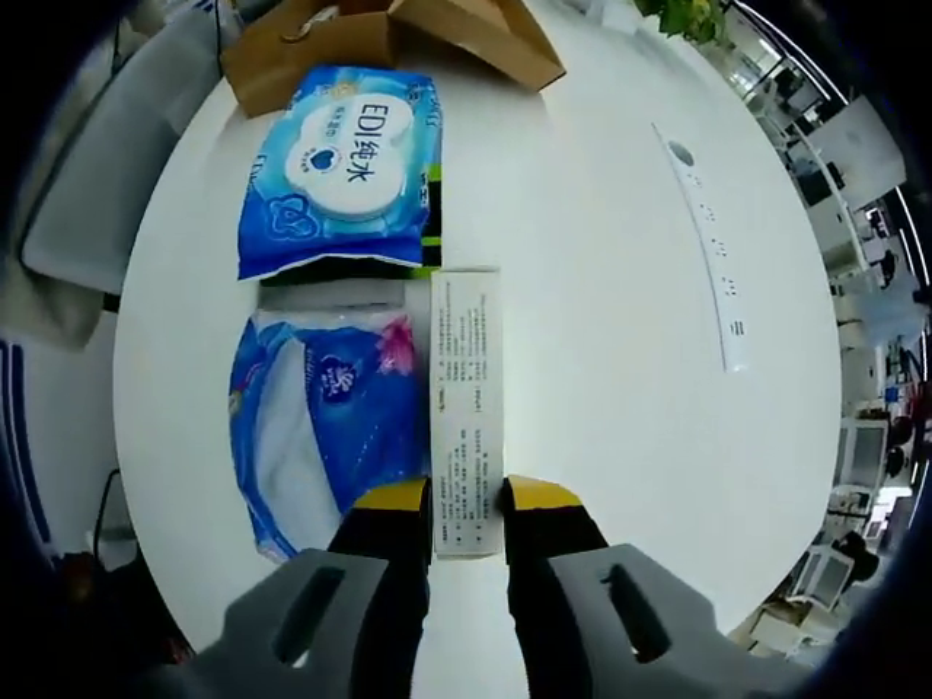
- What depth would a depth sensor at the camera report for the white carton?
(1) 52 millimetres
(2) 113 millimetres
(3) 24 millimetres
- 2
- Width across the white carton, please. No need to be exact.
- 27 millimetres
